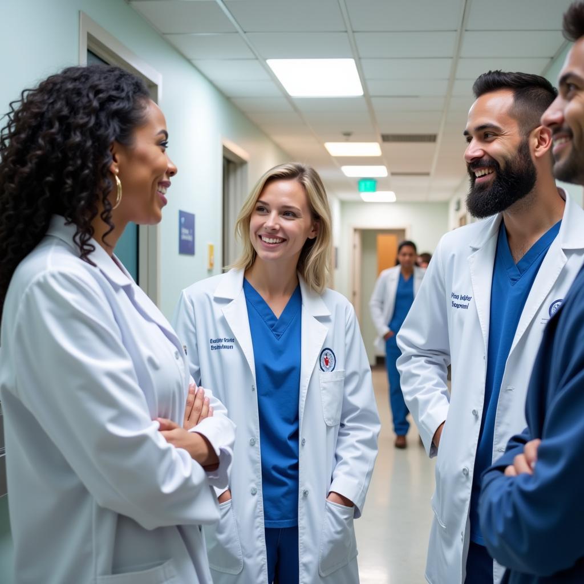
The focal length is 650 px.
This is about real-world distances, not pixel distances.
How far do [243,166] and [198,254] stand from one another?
172 cm

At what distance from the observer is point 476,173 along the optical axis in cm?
188

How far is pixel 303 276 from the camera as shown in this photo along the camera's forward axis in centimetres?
207

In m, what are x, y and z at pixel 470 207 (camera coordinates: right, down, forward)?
(0.52, -0.24, 1.89)

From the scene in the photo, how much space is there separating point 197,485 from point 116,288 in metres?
0.37

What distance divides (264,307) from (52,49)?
158 cm

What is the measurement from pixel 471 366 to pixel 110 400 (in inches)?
41.7

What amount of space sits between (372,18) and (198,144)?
5.08 feet

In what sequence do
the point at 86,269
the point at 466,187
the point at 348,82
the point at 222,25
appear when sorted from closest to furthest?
the point at 86,269 < the point at 222,25 < the point at 348,82 < the point at 466,187

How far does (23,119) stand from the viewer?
43.5 inches

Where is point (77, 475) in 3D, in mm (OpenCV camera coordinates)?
(-343, 294, 1047)

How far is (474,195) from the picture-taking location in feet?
6.05

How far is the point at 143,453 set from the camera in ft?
3.34

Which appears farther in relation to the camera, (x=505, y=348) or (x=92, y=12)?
(x=92, y=12)

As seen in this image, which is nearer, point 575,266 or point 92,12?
point 575,266

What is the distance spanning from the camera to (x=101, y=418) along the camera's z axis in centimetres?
99

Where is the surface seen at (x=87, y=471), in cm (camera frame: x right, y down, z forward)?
(-32, 28, 102)

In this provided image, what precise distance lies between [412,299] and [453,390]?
437 centimetres

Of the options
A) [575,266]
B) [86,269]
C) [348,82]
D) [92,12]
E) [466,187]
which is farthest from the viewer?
[466,187]

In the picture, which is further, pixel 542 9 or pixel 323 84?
pixel 323 84

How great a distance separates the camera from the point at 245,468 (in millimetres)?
1743

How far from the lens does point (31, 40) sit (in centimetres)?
255

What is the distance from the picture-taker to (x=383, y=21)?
147 inches
